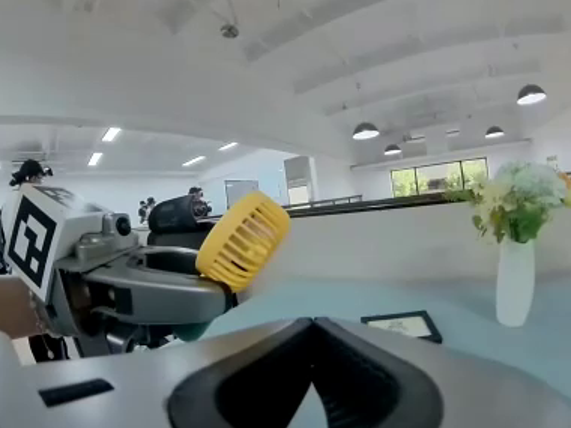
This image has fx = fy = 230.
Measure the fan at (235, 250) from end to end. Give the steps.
Real size ≈ 6.5 cm
Edges: (213, 280), (273, 201)
Size in the image = √((273 − 213)² + (280 − 201)²) = 99 px
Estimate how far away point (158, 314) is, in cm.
11.9
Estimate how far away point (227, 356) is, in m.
0.067
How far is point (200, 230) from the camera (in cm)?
98.1
